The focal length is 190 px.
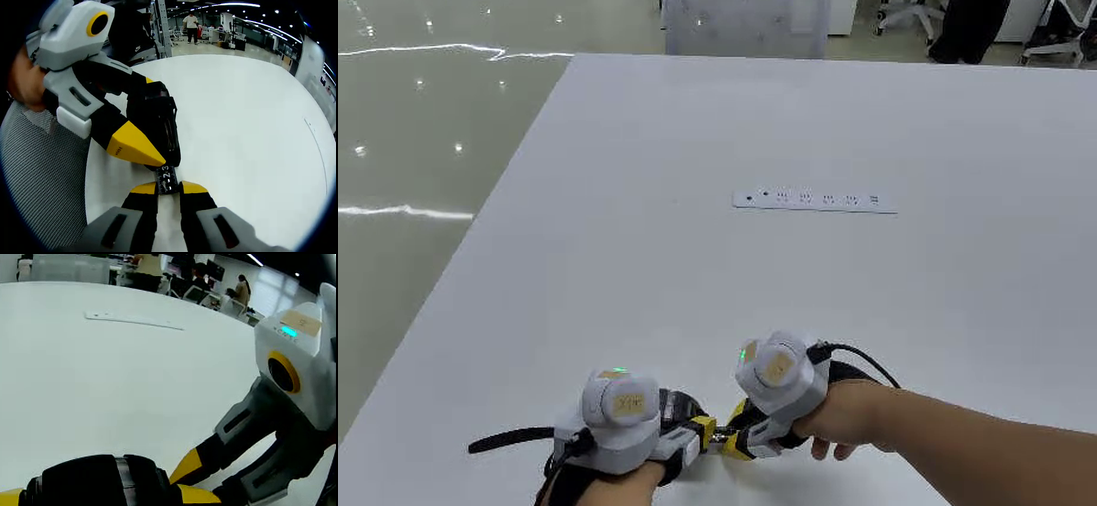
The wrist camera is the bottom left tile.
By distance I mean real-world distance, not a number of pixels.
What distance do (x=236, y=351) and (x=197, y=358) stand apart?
268mm

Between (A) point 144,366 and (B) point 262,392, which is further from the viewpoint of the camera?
(A) point 144,366

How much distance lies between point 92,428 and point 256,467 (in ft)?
0.54

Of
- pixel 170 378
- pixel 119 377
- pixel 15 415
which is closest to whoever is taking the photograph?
pixel 15 415

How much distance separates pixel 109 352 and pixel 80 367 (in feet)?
0.25

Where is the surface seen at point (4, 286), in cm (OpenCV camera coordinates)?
(-67.9, -45.1, 56.3)

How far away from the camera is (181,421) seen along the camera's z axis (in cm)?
25.5

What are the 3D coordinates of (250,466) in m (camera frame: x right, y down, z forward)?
(0.069, 0.063, 0.133)

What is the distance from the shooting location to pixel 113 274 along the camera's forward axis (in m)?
3.20

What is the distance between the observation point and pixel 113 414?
0.722ft

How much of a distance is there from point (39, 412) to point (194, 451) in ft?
0.55

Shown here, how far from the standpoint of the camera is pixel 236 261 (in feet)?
18.71

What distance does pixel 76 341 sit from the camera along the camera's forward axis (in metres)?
0.33

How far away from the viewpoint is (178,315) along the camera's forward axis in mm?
769

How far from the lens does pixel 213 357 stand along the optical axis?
502 mm

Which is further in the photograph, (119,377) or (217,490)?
(119,377)

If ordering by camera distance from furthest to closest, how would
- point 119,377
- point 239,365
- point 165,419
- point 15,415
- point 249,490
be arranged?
point 239,365 > point 119,377 > point 165,419 > point 15,415 > point 249,490

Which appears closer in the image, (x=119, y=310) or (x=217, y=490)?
(x=217, y=490)

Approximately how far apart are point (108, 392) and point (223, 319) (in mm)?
1079

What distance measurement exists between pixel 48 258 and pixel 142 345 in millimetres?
936

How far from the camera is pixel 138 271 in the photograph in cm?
278.7

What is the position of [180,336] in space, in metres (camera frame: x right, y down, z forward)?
(0.040, -0.123, 0.546)

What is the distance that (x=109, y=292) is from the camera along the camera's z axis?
2.568ft
